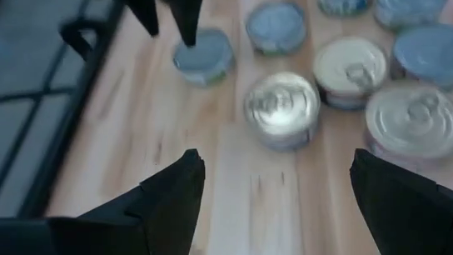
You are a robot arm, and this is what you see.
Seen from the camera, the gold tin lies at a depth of 30 cm.
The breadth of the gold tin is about 8 cm.
